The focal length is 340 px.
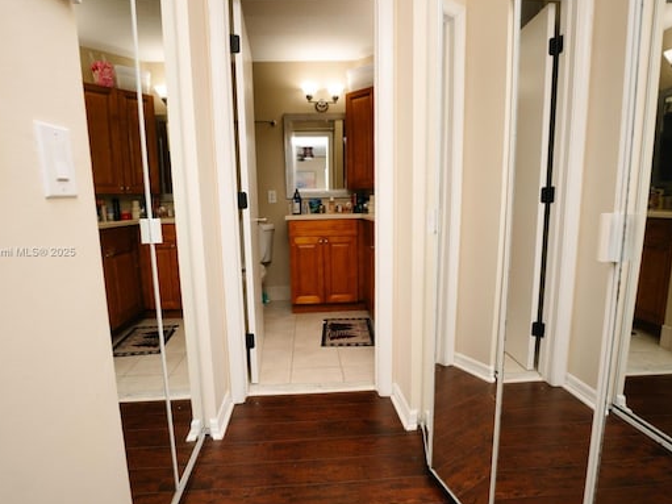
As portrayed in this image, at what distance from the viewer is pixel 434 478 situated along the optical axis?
1319 mm

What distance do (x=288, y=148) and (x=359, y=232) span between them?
1.30m

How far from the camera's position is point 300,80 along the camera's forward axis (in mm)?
3656

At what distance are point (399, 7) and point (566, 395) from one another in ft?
5.65

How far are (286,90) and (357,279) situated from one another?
219 cm

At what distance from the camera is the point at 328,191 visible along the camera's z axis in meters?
3.81

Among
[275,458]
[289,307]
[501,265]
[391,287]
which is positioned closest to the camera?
[501,265]

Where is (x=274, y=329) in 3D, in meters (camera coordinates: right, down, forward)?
(-0.55, 0.68, 2.96)

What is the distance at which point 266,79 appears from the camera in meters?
3.63

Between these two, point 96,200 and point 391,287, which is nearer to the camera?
point 96,200

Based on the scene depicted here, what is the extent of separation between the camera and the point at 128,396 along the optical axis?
0.88 metres

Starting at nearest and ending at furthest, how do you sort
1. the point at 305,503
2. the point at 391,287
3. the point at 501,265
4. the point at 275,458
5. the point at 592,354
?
1. the point at 592,354
2. the point at 501,265
3. the point at 305,503
4. the point at 275,458
5. the point at 391,287

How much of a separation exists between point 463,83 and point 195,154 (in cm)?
107

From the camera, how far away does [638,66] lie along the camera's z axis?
25.8 inches

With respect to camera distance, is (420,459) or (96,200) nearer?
(96,200)

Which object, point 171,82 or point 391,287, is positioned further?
point 391,287

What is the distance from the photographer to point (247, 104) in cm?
204

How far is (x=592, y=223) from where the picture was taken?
796 millimetres

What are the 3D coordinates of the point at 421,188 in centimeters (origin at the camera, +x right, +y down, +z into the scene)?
(36, -27, 145)

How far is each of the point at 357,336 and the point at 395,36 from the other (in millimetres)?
2076

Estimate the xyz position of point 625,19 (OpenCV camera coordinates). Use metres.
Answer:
(0.57, -0.46, 0.68)

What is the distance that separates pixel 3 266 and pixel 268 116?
3512 mm

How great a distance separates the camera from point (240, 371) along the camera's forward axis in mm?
1835
